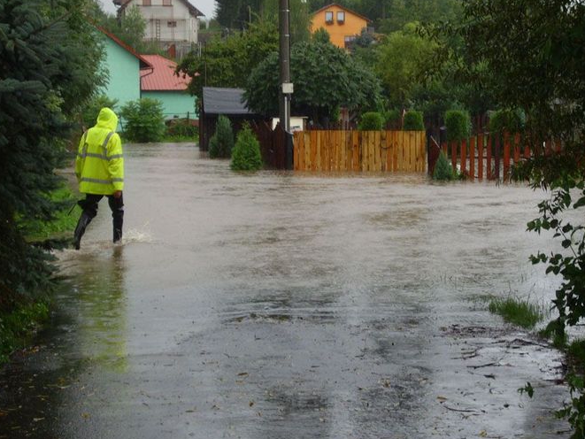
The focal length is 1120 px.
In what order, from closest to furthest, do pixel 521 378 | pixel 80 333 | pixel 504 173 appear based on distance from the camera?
pixel 521 378 → pixel 80 333 → pixel 504 173

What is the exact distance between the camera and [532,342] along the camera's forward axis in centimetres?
827

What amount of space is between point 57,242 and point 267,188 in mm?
15770

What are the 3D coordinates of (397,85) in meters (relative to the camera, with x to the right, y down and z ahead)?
(6.18, -7.87, 65.53)

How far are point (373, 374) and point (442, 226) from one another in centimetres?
943

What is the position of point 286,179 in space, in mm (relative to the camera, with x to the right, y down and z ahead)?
(-153, -993, 27546)

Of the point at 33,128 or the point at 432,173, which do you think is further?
the point at 432,173

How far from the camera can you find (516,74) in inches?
256

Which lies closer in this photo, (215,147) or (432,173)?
(432,173)

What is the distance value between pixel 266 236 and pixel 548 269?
9.00m

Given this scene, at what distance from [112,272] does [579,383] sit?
310 inches

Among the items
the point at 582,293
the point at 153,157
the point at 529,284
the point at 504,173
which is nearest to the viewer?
the point at 582,293

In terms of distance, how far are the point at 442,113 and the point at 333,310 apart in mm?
40540

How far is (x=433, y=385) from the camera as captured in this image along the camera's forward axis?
700 cm

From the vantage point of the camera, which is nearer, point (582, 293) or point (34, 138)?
point (582, 293)

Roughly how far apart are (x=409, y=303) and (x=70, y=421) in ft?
14.7

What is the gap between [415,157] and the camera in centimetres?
3082

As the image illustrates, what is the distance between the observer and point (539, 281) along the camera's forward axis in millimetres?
11111

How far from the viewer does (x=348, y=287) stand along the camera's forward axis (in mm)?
11046

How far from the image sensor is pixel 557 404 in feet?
21.4

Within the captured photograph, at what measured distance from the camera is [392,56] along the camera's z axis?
6634cm

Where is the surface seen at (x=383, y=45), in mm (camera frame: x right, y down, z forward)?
(6169, -11770, 75590)

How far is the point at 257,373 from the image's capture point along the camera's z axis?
737 cm
